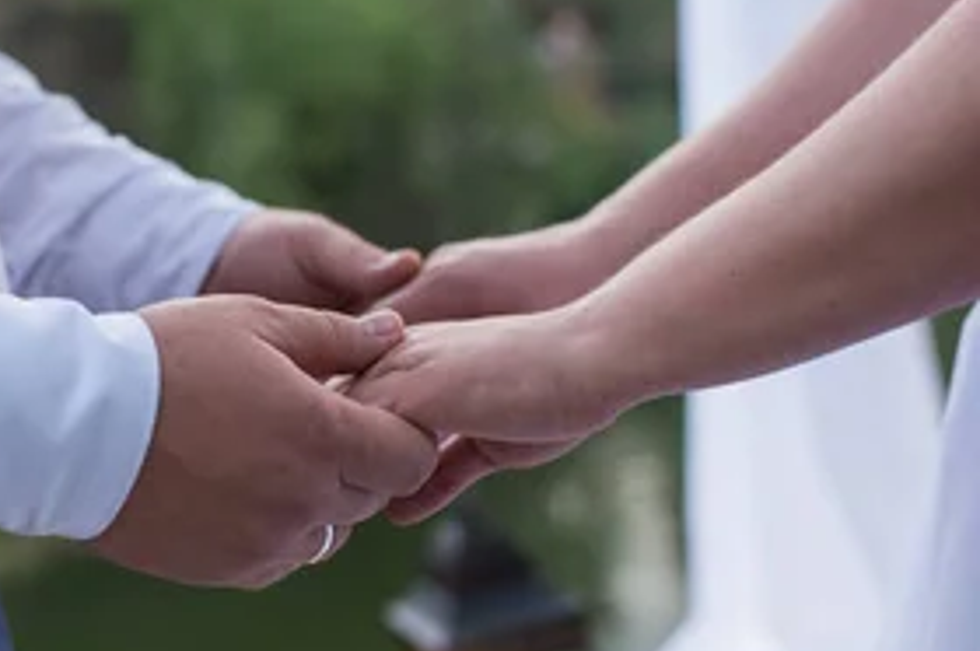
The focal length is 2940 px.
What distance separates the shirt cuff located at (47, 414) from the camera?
4.8 feet
